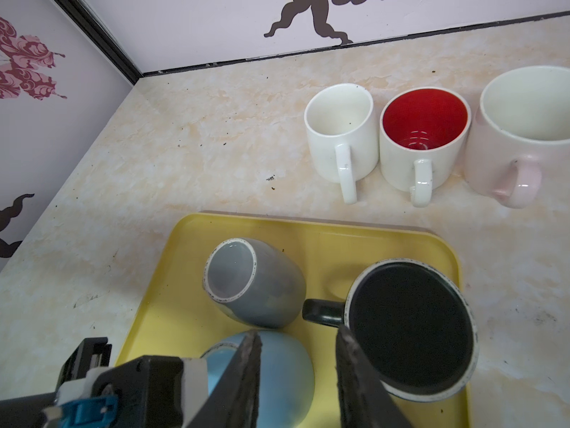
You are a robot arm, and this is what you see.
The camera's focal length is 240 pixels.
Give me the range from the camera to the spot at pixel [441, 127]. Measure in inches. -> 10.7 in
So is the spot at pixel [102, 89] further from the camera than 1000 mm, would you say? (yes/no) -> no
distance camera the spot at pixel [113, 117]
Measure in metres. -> 0.648 m
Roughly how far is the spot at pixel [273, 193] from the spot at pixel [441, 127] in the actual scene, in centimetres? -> 23.3 cm
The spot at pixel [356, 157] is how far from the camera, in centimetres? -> 27.7 cm
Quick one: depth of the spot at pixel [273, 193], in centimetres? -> 36.4 cm
